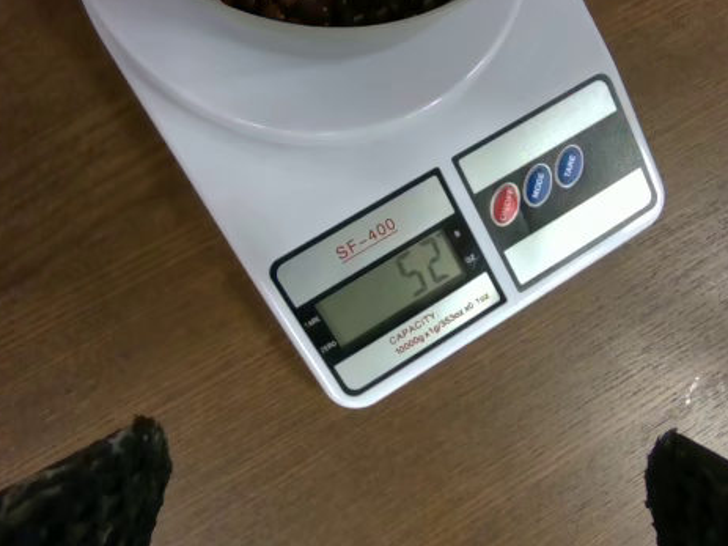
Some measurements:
Operator: Please report how much more distance separates the camera from pixel (217, 387) than from pixel (665, 494).
Robot: 10.8 centimeters
Operator: Depth of pixel (717, 273) from the viewer?
Robot: 20.9 centimeters
Operator: dist pixel (717, 273) to pixel (665, 494)?
Robot: 16.4 centimeters
Operator: What distance separates pixel (428, 329) from pixel (7, 134)?
Robot: 16.0 centimeters
Operator: For this image, determine the depth of pixel (574, 394).
Robot: 20.5 centimeters
Operator: What distance is pixel (7, 134) from the camera at?
Robot: 18.8 centimeters
